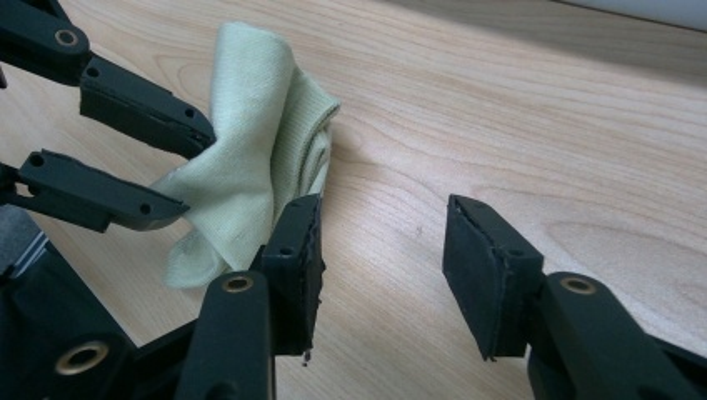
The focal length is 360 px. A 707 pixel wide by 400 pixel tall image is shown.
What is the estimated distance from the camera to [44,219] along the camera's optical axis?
0.218 metres

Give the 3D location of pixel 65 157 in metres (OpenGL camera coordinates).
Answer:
(-0.079, 0.012, -0.099)

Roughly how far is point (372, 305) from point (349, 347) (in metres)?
0.017

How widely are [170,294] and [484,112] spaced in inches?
6.39

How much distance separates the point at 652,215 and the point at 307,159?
0.123 metres

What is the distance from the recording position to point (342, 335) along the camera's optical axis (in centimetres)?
13.7

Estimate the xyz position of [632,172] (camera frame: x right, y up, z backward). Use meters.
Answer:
(0.099, 0.010, -0.127)

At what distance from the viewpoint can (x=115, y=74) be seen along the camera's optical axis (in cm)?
11.1

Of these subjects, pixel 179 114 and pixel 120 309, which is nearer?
pixel 179 114

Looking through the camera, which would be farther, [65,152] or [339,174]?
[65,152]

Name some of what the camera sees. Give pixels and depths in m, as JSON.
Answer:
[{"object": "pale green folded cloth", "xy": [250, 117], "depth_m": 0.128}]

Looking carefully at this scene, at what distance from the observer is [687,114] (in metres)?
0.128

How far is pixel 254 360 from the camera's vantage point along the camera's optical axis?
0.050 metres

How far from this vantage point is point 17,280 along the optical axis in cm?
31.6

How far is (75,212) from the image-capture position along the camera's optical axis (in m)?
0.102

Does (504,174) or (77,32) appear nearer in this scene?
(77,32)

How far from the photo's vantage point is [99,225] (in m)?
0.104

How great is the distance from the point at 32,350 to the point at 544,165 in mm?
360
